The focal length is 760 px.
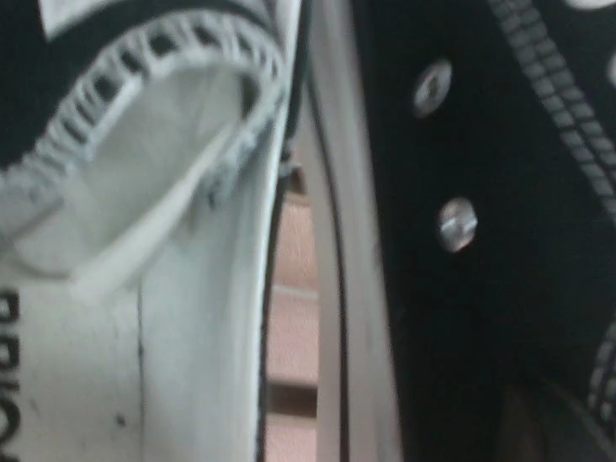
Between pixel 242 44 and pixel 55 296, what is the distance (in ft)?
0.194

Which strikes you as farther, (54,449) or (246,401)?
(54,449)

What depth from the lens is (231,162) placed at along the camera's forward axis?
9.9cm

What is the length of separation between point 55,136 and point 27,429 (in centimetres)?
5.4

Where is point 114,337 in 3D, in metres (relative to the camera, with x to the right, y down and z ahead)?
(-0.033, 0.018, 0.128)

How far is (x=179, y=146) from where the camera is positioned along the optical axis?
100mm

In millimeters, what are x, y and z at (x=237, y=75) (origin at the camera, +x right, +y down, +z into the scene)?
(-8, -19, 91)

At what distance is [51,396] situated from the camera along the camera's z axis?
4.81 inches

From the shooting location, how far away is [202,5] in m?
0.090

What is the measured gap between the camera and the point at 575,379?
0.097 m

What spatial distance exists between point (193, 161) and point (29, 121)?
2.1cm

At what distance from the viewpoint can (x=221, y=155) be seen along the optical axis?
0.321 ft

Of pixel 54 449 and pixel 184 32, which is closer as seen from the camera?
pixel 184 32

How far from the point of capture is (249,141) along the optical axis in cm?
9.7

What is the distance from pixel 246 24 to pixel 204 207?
27 millimetres

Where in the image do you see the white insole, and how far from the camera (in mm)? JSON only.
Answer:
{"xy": [67, 404], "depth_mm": 123}

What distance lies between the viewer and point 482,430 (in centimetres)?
11.0

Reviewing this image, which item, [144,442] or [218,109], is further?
[144,442]
